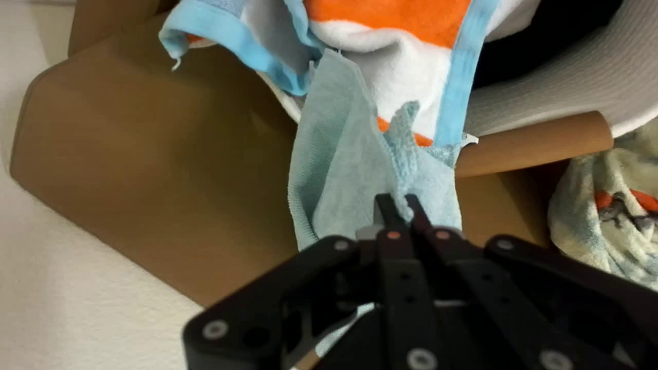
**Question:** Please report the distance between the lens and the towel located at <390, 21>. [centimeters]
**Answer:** 30.6 cm

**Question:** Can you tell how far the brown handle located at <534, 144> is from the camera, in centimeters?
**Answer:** 29.5 cm

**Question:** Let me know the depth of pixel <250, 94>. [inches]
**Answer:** 14.9 in

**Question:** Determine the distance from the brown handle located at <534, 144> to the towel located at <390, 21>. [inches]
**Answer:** 5.9 in

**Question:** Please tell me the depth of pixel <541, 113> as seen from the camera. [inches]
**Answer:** 12.6 in

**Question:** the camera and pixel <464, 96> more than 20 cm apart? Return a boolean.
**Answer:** true

